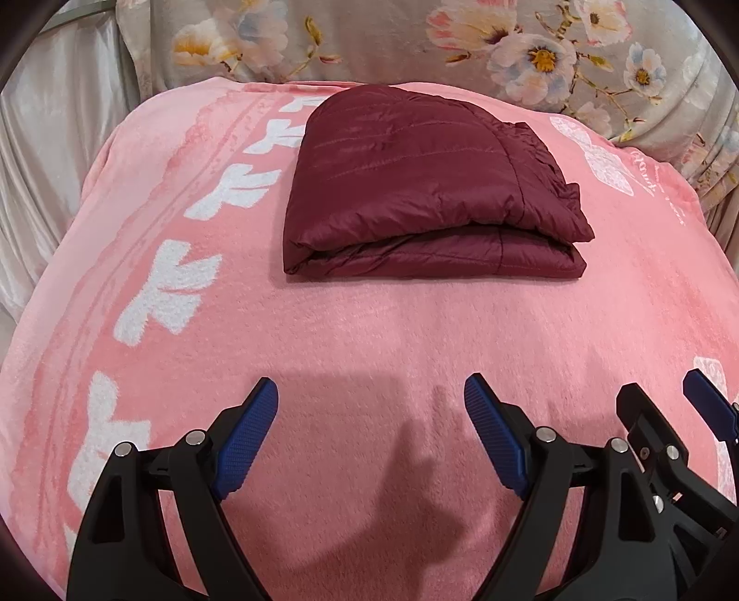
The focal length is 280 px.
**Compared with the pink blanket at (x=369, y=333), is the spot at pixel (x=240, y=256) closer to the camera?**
No.

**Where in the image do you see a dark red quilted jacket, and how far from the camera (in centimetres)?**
(x=415, y=184), 17 cm

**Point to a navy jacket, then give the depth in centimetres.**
Not found.

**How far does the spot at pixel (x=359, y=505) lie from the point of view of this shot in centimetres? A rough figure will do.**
11

